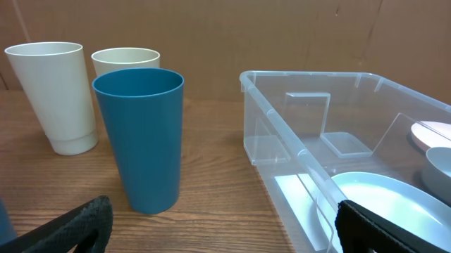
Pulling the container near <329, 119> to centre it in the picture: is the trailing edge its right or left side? Right
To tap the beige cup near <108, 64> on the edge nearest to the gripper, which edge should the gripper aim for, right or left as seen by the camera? Right
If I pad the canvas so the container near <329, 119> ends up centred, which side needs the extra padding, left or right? Right
